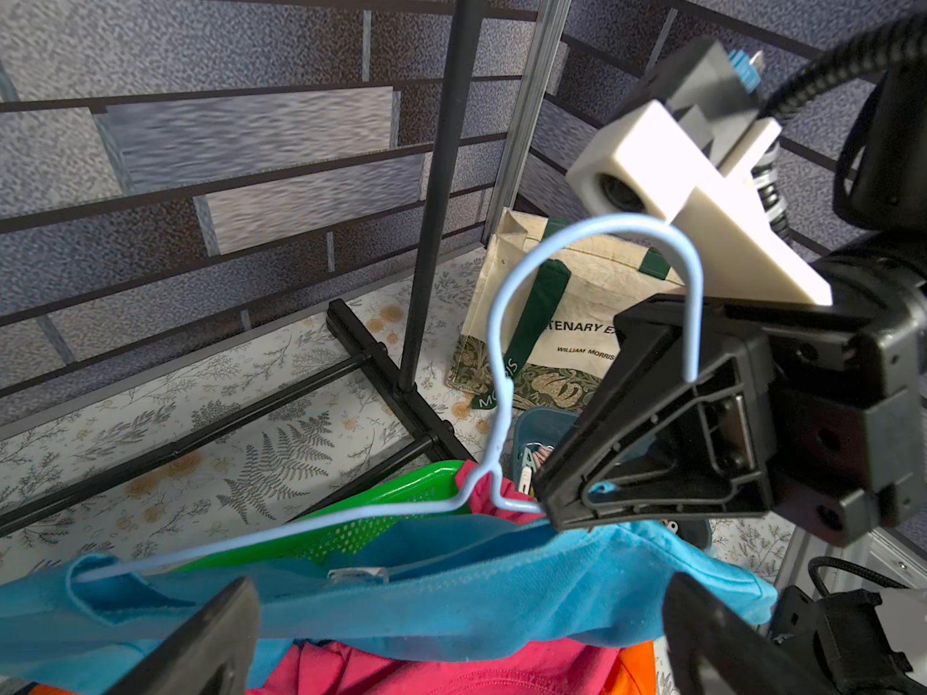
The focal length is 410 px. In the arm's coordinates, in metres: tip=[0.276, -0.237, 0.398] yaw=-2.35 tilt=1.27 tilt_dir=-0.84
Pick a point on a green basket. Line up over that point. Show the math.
Green basket: pixel (427, 485)
Where the gripper would land: below the image
Error right in the image ≈ 0.021 m
Error up in the image ≈ 0.185 m
Image right, in the arm's axes = (cos(yaw), sin(yaw)) = (cos(-2.35), sin(-2.35)) = (-0.703, -0.711)
Image up, in the arm's axes = (-sin(yaw), cos(yaw)) = (0.711, -0.703)
Move = error right × image right + error up × image up = 0.021 × (-0.703, -0.711) + 0.185 × (0.711, -0.703) = (0.117, -0.145) m
Goal = tip + move = (0.276, -0.237) + (0.117, -0.145) = (0.393, -0.382) m
Length of the move = √(0.117² + (-0.145)²) = 0.186 m
Lined up before moving (within 0.02 m)? 0.186 ≥ 0.02, so no
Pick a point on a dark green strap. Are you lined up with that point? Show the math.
Dark green strap: pixel (553, 275)
Where the gripper would land: below the image
Error right in the image ≈ 0.144 m
Error up in the image ≈ 0.375 m
Image right, in the arm's axes = (cos(yaw), sin(yaw)) = (cos(-2.35), sin(-2.35)) = (-0.703, -0.711)
Image up, in the arm's axes = (-sin(yaw), cos(yaw)) = (0.711, -0.703)
Move = error right × image right + error up × image up = 0.144 × (-0.703, -0.711) + 0.375 × (0.711, -0.703) = (0.165, -0.366) m
Goal = tip + move = (0.276, -0.237) + (0.165, -0.366) = (0.441, -0.603) m
Length of the move = √(0.165² + (-0.366)²) = 0.401 m
Lined up (within 0.02 m)? 0.401 ≥ 0.02, so no
